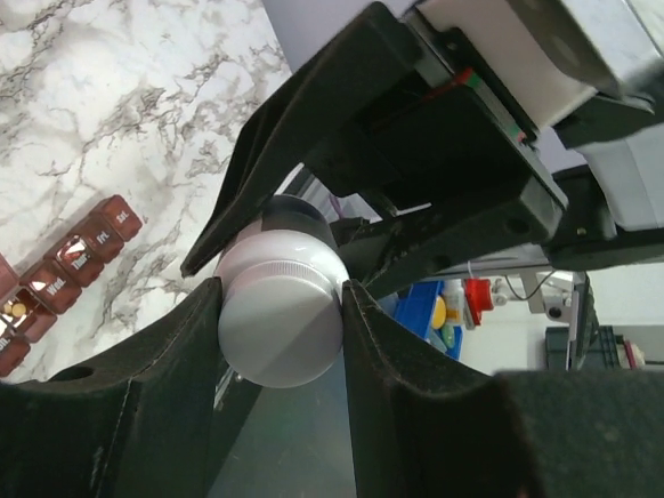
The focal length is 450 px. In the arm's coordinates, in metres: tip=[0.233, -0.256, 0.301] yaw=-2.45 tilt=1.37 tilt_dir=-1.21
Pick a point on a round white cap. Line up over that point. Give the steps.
Round white cap: at (280, 310)
Spot straight below the gripper: (282, 285)
Offset right in the picture ~ -0.010 m
Offset up in the picture ~ -0.010 m
Picture right, in the arm's axes = (cos(yaw), sin(yaw)) = (cos(-2.45), sin(-2.45)) = (-0.770, -0.638)
Picture up, in the arm's axes = (-sin(yaw), cos(yaw)) = (0.638, -0.770)
Move = offset right * picture right + offset up * picture up = -0.010 * (-0.770, -0.638) + (-0.010) * (0.638, -0.770) = (0.001, 0.014) m
Goal = tip + move = (0.233, -0.256) + (0.001, 0.014) = (0.234, -0.242) m
Length of the move = sqrt(0.001**2 + 0.014**2) = 0.014 m
Lined up already (within 0.02 m)? 0.014 < 0.02, so yes
